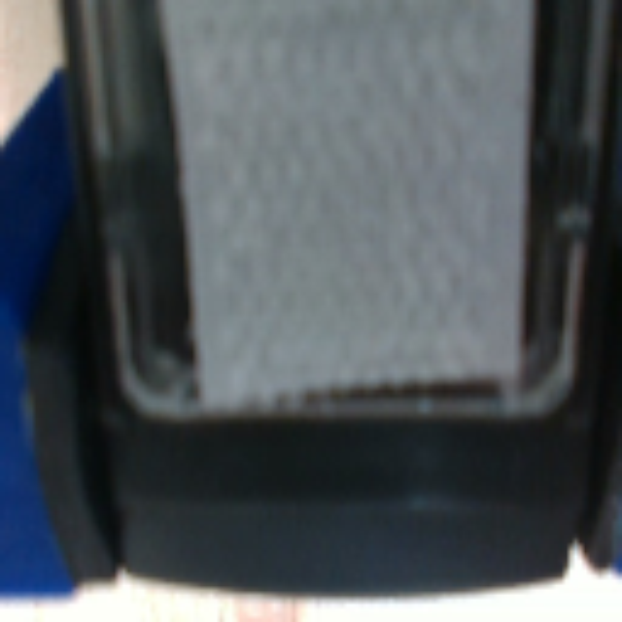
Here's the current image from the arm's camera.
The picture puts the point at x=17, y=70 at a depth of 7.4 inches.
